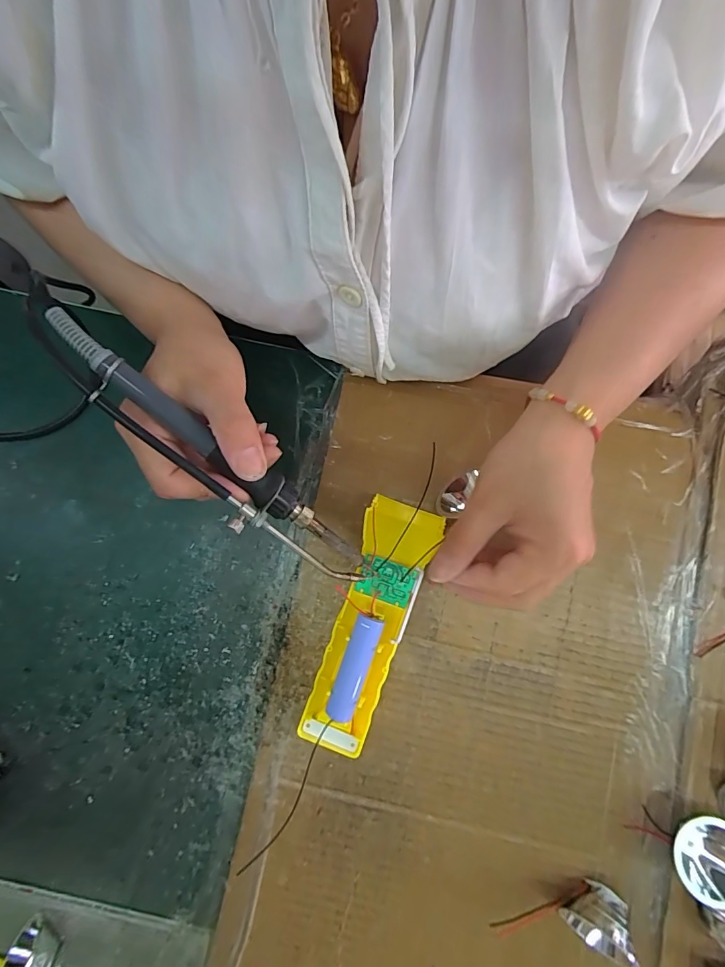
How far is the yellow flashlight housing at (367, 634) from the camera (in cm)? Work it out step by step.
Edge pixels: (412, 506), (320, 746)
True size parallel to the image plane ≈ 16.4 cm
Size in pixels = √((412 − 320)² + (746 − 506)²) = 257 px
Focal length ≈ 440 px
Distance from the camera = focal length × true size ÷ size in pixels = 440 × 16.4 ÷ 257 = 28.1 cm
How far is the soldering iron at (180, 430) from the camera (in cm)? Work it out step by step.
Edge pixels: (29, 306), (361, 581)
True size parallel to the image plane ≈ 22.4 cm
Size in pixels = √((361 − 29)² + (581 − 306)²) = 431 px
Distance from the camera = focal length × true size ÷ size in pixels = 440 × 22.4 ÷ 431 = 22.9 cm
